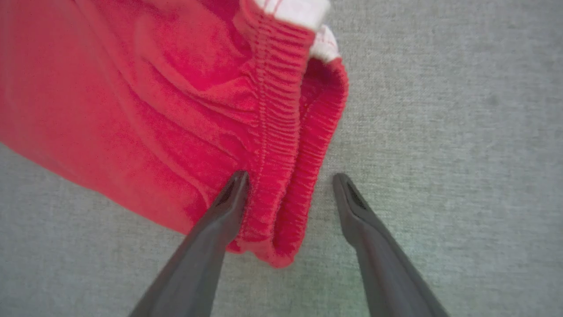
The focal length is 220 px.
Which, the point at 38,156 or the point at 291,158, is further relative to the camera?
the point at 38,156

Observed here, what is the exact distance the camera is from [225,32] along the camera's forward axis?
0.345 ft

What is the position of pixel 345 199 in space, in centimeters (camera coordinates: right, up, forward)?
(2.6, -1.7, 8.7)

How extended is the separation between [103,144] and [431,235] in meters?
0.17

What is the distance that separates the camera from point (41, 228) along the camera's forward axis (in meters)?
0.12

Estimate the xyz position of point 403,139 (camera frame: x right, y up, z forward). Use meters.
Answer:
(0.056, 0.008, 0.097)

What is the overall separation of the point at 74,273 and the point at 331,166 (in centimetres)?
15.4

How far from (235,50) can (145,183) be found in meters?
0.08

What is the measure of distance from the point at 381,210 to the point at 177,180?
100 millimetres

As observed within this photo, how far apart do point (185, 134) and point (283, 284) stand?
0.290 ft

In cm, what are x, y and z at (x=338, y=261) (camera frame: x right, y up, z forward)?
(2.6, -4.8, 9.9)

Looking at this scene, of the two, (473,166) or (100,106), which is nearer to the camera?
(473,166)

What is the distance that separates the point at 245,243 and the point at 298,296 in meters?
0.04

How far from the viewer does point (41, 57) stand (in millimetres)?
119

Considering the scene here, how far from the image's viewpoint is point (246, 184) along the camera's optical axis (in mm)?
100

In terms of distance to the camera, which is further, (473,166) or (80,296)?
(80,296)

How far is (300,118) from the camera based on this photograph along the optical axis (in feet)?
0.34

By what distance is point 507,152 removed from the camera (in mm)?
92

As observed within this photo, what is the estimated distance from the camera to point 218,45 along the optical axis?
107mm

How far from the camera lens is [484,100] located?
0.09 meters

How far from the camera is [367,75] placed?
102 mm
